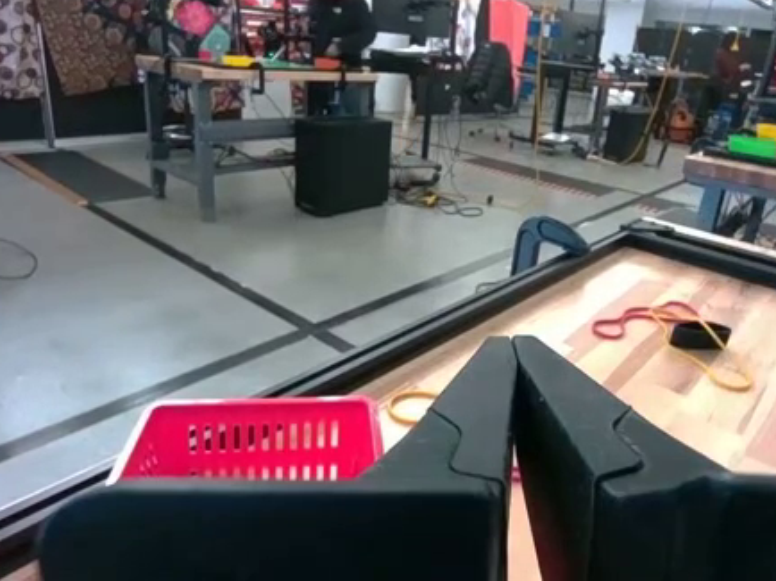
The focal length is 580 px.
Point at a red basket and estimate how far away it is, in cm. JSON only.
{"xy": [278, 438], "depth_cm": 29.3}
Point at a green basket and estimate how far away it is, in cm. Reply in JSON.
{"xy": [748, 145], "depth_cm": 179.5}
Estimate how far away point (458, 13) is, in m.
4.471
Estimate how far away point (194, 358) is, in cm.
202.6
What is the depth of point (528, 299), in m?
0.596
